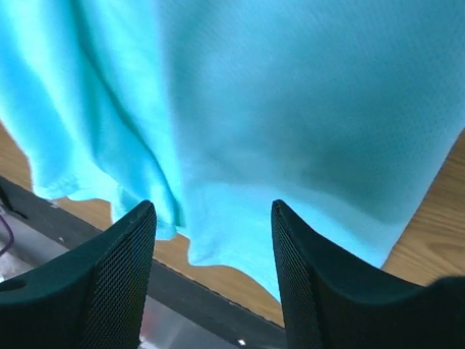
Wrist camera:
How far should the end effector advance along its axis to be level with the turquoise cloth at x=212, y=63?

approximately 2.2 cm

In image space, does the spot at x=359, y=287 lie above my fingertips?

no

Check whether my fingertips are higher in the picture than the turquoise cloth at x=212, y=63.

no

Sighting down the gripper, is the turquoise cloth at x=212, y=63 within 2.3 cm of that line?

no

